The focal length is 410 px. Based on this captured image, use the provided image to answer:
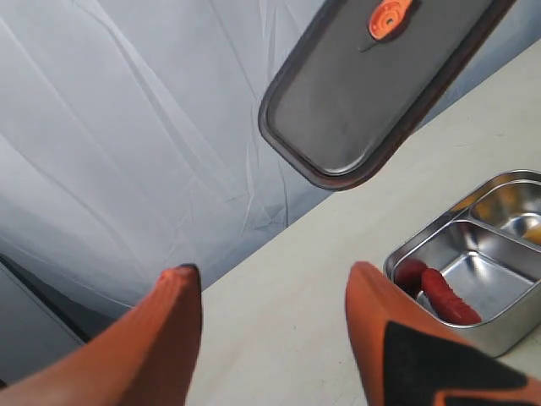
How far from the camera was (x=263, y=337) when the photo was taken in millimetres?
588

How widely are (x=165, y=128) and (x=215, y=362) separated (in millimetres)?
397

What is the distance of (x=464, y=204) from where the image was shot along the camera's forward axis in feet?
1.692

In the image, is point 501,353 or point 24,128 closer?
point 501,353

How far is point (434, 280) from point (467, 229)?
0.255 ft

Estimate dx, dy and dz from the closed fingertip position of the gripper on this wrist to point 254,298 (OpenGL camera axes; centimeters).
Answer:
(-2.6, -15.3, -55.5)

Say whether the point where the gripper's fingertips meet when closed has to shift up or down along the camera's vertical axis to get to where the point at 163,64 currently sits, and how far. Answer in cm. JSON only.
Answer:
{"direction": "up", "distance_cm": 23.4}

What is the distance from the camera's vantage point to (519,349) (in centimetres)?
39.2

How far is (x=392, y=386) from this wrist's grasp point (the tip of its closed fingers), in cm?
4.3

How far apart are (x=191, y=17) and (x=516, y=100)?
1.958ft

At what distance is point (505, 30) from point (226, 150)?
0.667 metres

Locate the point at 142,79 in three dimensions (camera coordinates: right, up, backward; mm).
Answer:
(-215, 177, -707)

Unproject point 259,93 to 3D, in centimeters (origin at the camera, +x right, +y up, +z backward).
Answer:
(-2.0, 17.1, -78.8)

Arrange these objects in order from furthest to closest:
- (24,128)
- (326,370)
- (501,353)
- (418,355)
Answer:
(24,128)
(326,370)
(501,353)
(418,355)

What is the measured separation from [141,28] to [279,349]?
0.538 m

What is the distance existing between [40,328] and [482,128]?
1.095 meters

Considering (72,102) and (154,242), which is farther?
(154,242)

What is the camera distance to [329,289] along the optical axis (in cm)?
59.9

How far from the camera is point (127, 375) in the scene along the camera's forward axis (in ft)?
0.216

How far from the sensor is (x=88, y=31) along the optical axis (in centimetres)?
65.9

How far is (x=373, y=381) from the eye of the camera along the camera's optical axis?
3.84 inches

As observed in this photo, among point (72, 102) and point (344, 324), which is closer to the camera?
point (344, 324)

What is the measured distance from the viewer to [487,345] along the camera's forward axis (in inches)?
15.04

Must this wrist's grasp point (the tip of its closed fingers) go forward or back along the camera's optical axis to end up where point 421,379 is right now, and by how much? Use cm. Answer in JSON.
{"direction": "back", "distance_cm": 5.1}

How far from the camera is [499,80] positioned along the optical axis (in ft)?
2.823

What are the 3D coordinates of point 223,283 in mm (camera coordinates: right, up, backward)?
(-84, -182, -760)

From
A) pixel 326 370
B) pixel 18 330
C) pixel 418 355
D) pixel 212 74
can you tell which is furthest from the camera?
pixel 18 330
